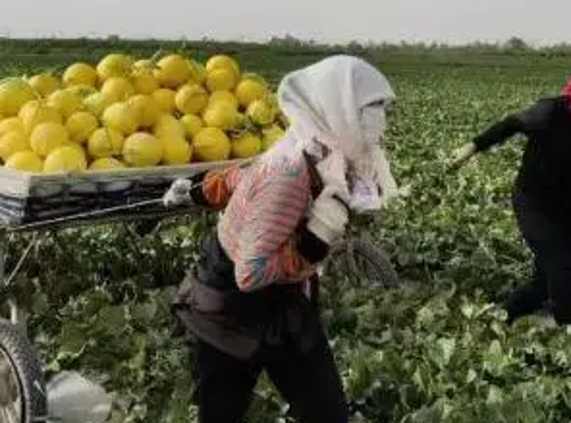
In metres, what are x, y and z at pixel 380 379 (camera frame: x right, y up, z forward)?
(0.39, -0.68, 4.33)

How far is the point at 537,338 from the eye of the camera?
484 centimetres

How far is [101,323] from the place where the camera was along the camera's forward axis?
17.8 feet

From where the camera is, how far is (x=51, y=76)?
5.54m

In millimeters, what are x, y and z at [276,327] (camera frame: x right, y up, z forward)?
(-25, -352, 3267)

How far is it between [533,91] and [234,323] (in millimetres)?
33192

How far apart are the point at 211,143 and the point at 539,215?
1.68 m

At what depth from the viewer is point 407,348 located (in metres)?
4.84

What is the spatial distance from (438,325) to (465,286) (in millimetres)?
1573

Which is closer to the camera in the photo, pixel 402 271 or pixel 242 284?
pixel 242 284

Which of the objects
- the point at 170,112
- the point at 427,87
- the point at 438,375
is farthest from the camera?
the point at 427,87

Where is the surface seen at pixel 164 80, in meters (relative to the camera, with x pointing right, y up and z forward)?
(-0.62, 0.68, 5.41)

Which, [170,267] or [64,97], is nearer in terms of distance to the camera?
[64,97]

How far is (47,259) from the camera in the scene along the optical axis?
6.79 metres

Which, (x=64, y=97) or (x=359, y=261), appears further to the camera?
(x=359, y=261)

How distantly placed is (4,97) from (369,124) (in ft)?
8.58

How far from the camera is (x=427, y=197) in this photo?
32.6ft

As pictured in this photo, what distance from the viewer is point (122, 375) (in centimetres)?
504

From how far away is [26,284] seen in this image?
616cm

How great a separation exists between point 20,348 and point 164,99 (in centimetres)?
146

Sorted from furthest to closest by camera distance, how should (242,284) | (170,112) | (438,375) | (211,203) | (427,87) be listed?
1. (427,87)
2. (170,112)
3. (438,375)
4. (211,203)
5. (242,284)

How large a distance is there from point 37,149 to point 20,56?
2644 inches

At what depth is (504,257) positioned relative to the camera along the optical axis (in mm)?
7415
